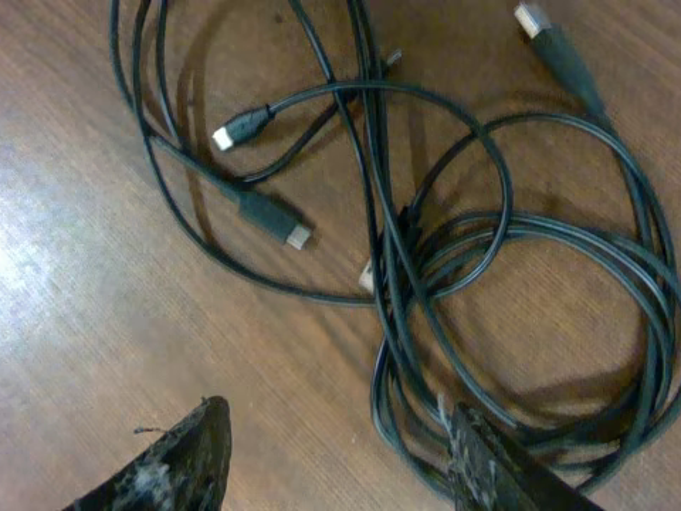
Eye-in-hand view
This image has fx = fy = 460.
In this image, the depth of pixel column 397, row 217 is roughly 17.7 centimetres.
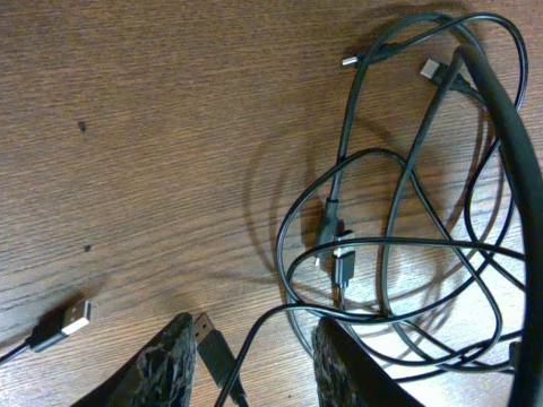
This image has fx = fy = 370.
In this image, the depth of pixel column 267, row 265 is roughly 20.4 centimetres.
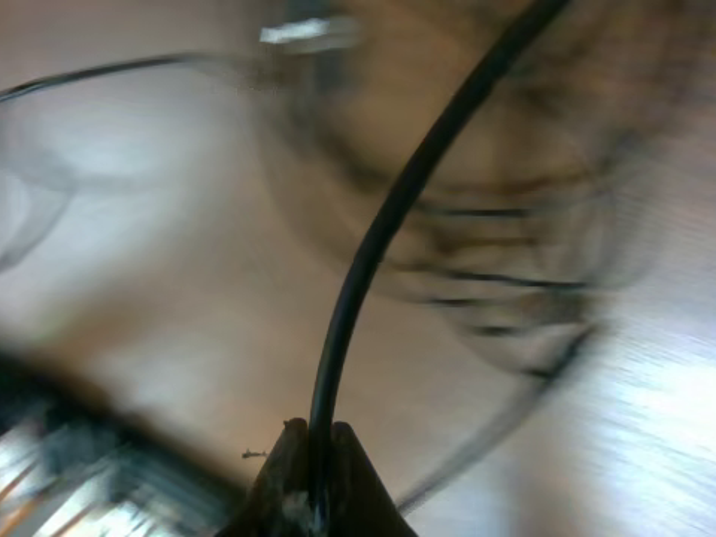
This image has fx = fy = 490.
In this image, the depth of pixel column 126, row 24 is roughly 23.0 centimetres.
